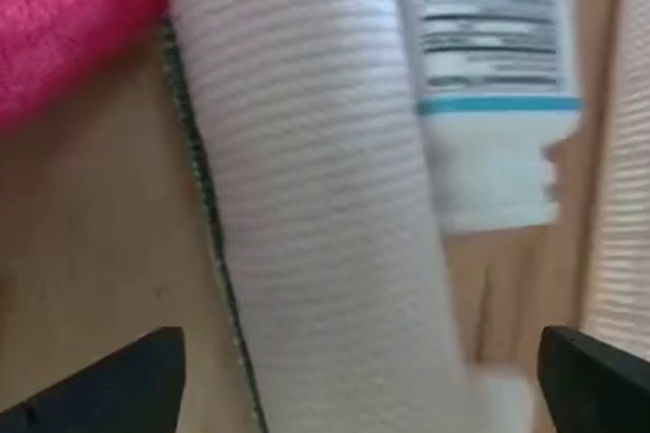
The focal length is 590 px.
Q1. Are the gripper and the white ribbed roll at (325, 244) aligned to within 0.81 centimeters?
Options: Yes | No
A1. No

